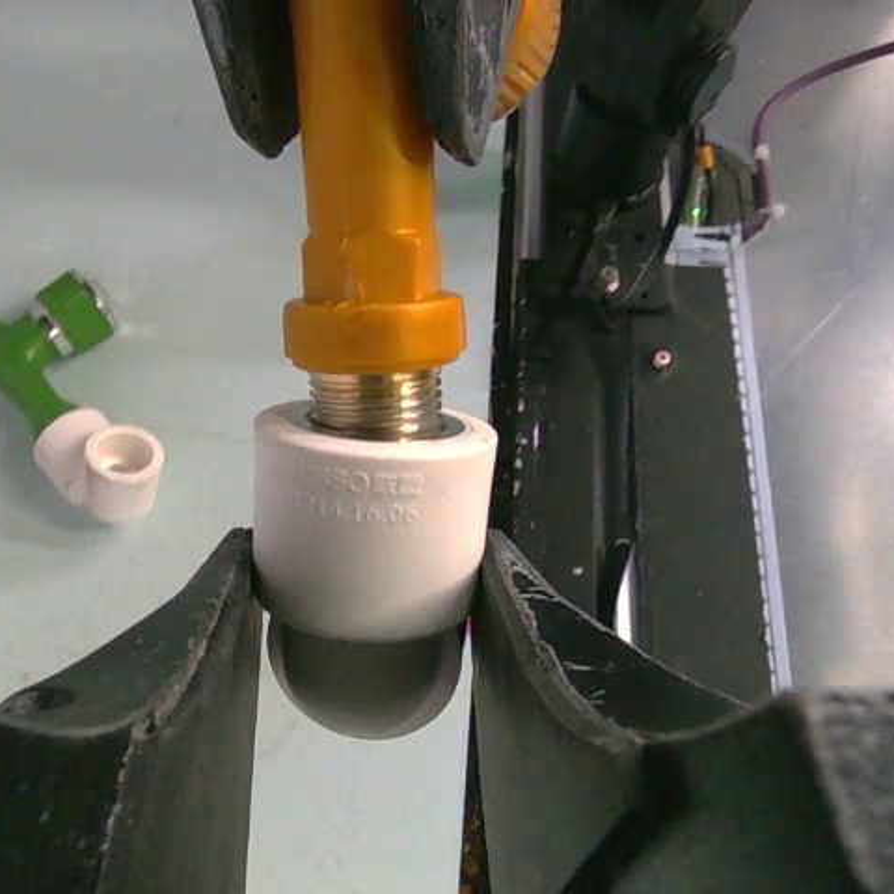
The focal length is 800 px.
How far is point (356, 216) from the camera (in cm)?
10.5
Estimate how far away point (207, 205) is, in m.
0.477
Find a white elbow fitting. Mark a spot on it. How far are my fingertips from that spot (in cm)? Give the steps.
Where the fingertips would meet: at (374, 544), depth ≈ 14.9 cm
White elbow fitting: at (99, 457), depth ≈ 35.4 cm
Forward = object depth - fingertip depth = 35.4 - 14.9 = 20.5 cm
Right of the fingertips ≈ -12.5 cm
Down from the fingertips ≈ -1.4 cm
Total distance = sqrt(forward^2 + right^2 + down^2) = sqrt(20.5^2 + (-12.5)^2 + (-1.4)^2) = 24.1 cm
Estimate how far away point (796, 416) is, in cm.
42.1
